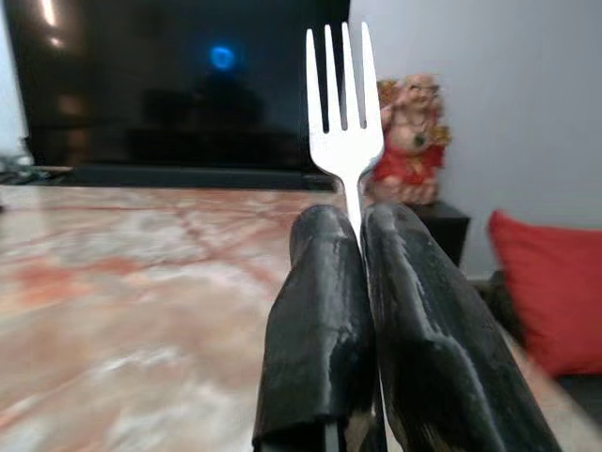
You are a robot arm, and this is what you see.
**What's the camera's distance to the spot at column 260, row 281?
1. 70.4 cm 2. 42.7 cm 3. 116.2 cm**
2. 42.7 cm

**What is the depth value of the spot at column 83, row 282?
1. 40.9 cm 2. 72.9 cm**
1. 40.9 cm

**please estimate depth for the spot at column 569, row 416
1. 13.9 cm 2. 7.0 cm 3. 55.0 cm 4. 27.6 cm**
4. 27.6 cm

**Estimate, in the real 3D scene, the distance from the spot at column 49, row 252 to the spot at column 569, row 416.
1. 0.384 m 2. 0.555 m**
2. 0.555 m

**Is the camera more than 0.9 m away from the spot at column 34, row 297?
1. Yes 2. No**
2. No

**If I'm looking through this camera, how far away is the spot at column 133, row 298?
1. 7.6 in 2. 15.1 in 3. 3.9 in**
2. 15.1 in

